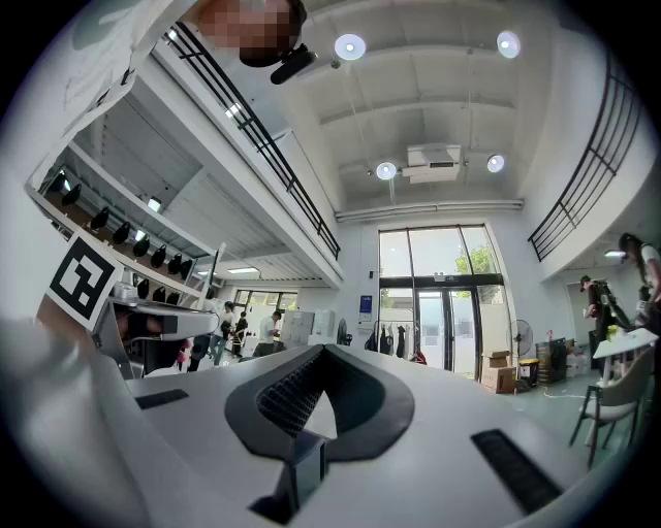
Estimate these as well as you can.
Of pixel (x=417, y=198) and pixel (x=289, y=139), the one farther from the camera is pixel (x=417, y=198).
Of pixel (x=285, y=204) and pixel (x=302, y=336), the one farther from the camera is pixel (x=302, y=336).
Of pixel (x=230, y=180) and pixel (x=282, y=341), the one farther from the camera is pixel (x=282, y=341).
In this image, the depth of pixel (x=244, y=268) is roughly 3.84 m.
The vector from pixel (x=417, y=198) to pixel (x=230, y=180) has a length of 5.30 m.
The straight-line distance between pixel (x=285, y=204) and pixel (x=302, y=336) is 3.18 m.
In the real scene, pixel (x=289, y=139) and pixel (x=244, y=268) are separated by 3.40 m, point to point.
